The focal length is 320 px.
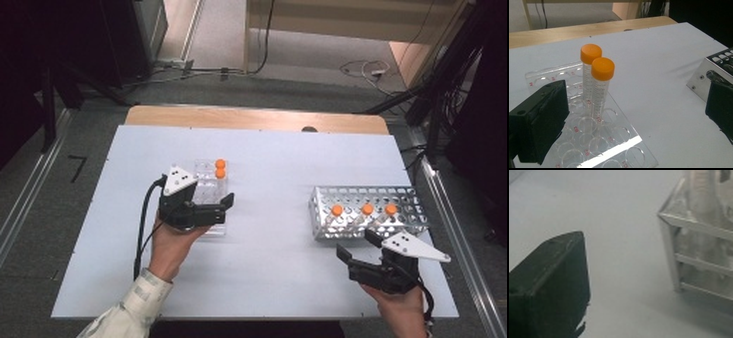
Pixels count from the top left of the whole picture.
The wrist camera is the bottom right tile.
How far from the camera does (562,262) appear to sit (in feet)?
0.28

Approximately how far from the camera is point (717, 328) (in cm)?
19.2

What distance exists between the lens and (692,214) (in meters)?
0.16

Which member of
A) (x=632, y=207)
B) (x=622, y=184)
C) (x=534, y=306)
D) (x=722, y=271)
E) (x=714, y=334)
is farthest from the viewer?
(x=622, y=184)

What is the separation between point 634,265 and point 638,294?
2.6 cm

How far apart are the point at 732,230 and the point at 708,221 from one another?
13mm

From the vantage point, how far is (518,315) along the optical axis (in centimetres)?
7.3

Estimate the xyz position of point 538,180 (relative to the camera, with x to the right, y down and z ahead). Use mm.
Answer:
(-79, -73, 335)

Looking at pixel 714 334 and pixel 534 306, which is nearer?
pixel 534 306

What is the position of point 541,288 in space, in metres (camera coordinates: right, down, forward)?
(-0.017, 0.008, 0.076)

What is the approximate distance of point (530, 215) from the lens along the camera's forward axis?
0.992ft

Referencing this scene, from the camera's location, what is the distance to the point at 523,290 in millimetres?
74

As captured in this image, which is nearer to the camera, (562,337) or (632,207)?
(562,337)

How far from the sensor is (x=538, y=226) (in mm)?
291

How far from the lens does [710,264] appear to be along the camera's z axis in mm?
172

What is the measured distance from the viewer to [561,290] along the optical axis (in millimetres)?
85

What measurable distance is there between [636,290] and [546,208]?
0.426 ft

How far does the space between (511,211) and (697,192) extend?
0.21 m

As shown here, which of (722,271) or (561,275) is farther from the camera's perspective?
(722,271)

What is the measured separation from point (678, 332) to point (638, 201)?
5.14 inches

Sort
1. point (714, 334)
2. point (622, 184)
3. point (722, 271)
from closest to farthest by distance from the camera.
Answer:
point (722, 271), point (714, 334), point (622, 184)

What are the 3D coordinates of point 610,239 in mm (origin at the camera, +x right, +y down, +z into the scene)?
(-7, -12, 262)
